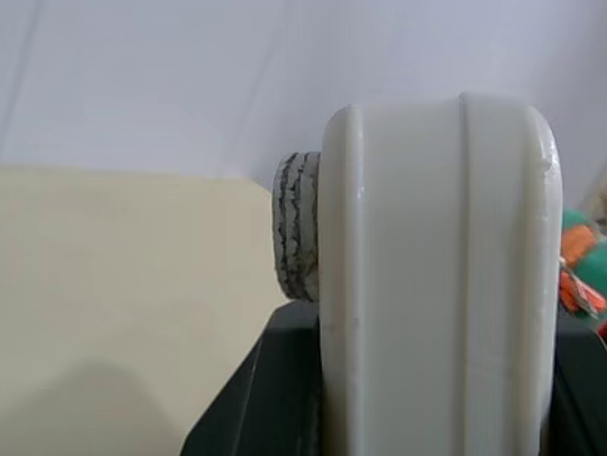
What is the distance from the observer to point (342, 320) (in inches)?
2.58

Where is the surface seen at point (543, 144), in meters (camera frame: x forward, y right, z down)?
(0.066, 0.028, -0.010)

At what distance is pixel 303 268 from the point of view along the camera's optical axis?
7.9 cm

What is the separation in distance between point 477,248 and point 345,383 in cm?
2.1

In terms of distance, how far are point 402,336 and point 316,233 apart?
0.065ft

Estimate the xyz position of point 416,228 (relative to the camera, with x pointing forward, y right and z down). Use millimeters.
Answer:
(66, 13, 0)

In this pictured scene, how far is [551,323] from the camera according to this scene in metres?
0.062

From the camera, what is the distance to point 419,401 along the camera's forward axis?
0.063 metres

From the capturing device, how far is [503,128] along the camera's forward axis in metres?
0.067

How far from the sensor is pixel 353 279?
6.5 centimetres

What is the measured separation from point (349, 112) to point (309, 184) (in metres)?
0.012

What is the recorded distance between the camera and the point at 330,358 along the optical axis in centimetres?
6.6

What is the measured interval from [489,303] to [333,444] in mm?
24

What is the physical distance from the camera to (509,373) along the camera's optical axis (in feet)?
0.201

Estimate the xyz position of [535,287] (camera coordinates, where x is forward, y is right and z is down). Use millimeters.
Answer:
(62, 26, 7)

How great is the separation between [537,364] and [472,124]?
2.9 cm

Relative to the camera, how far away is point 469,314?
0.208 ft
